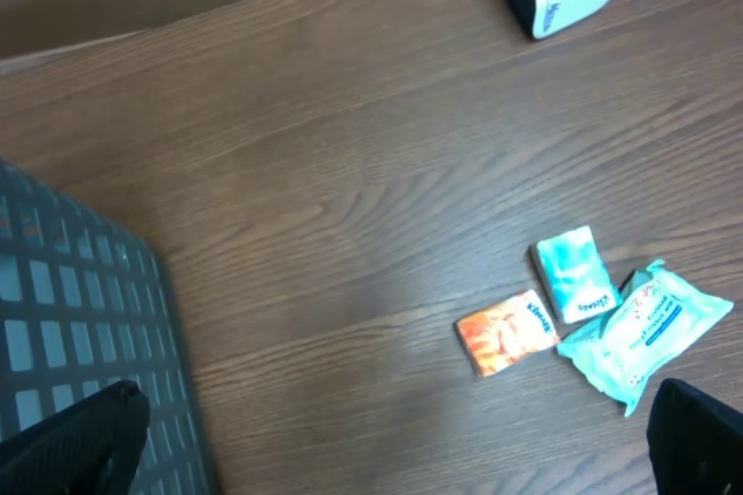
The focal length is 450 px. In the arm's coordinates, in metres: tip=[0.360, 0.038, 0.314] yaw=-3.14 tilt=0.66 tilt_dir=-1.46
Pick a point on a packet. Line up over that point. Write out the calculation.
Packet: at (628, 343)
Where the gripper would land: (412, 354)
Gap right in the image ≈ 0.179 m
Gap up in the image ≈ 0.012 m
Image right, in the arm's axes = (cos(yaw), sin(yaw)) = (cos(-3.14), sin(-3.14)) = (-1.000, -0.002)
Image up, in the arm's axes = (-sin(yaw), cos(yaw)) = (0.002, -1.000)
Move = gap right × image right + gap up × image up = 0.179 × (-1.000, -0.002) + 0.012 × (0.002, -1.000) = (-0.179, -0.012) m
New position = tip + move = (0.360, 0.038) + (-0.179, -0.012) = (0.181, 0.026) m
Length of the move = √((-0.179)² + (-0.012)²) = 0.179 m
Already lined up (within 0.02 m)? 0.179 ≥ 0.02, so no
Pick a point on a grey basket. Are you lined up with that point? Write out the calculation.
Grey basket: at (59, 315)
Where the gripper would land: (412, 354)
Gap right in the image ≈ -0.198 m
Gap up in the image ≈ 0.024 m
Image right, in the arm's axes = (cos(yaw), sin(yaw)) = (cos(-3.14), sin(-3.14)) = (-1.000, -0.002)
Image up, in the arm's axes = (-sin(yaw), cos(yaw)) = (0.002, -1.000)
Move = gap right × image right + gap up × image up = -0.198 × (-1.000, -0.002) + 0.024 × (0.002, -1.000) = (0.198, -0.024) m
New position = tip + move = (0.360, 0.038) + (0.198, -0.024) = (0.558, 0.014) m
Length of the move = √(0.198² + (-0.024)²) = 0.199 m
Lined up (within 0.02 m)? 0.199 ≥ 0.02, so no
